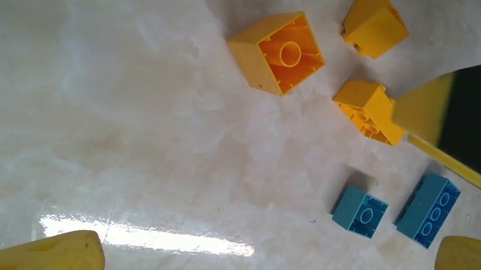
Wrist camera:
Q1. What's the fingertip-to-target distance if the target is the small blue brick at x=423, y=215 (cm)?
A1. 25.2 cm

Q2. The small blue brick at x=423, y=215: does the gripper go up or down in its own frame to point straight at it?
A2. down

